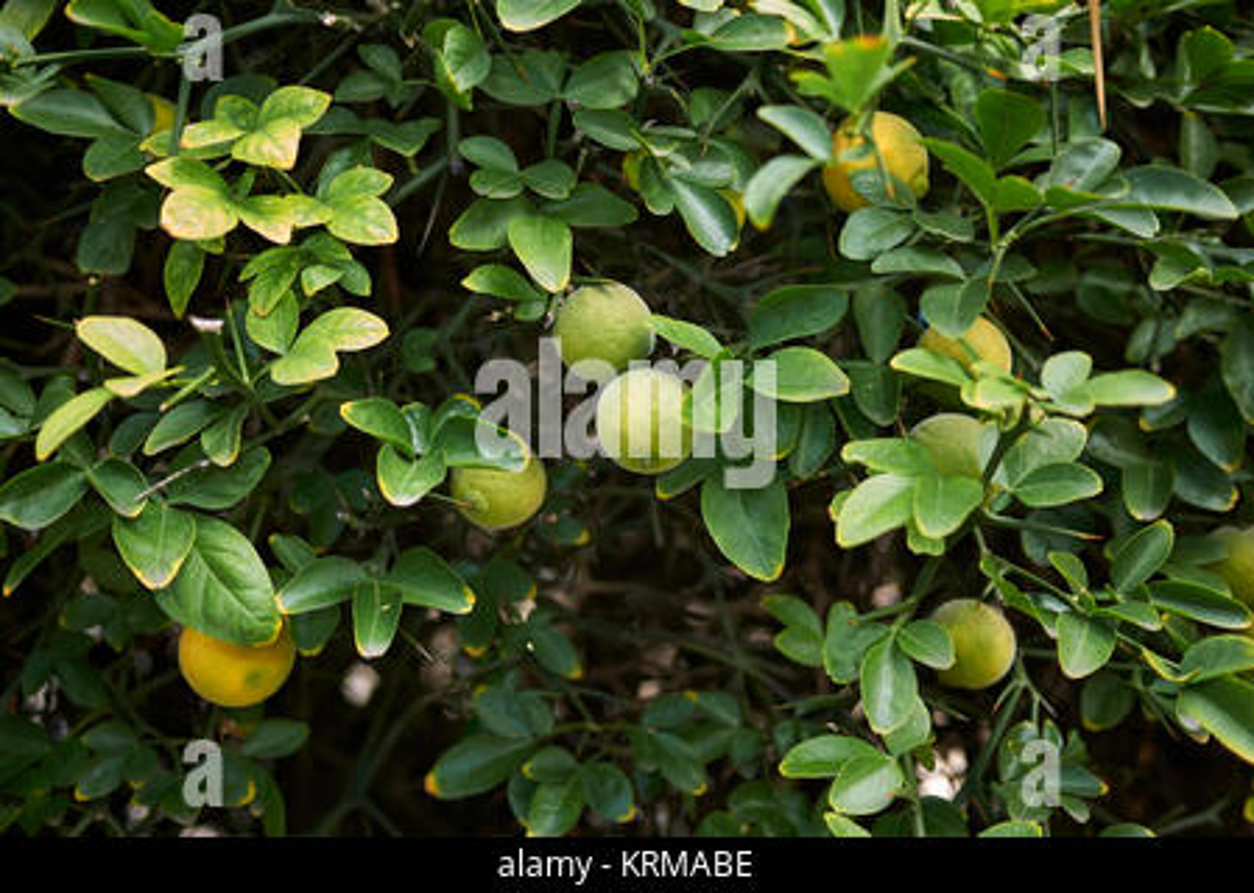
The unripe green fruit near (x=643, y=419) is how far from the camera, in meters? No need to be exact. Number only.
0.65
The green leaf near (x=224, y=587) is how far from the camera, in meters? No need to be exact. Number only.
0.66
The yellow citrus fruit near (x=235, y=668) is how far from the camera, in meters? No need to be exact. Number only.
0.71
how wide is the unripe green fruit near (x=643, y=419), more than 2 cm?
Yes.
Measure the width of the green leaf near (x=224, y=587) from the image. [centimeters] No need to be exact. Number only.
4
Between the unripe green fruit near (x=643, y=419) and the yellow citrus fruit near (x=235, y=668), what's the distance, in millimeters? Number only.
196
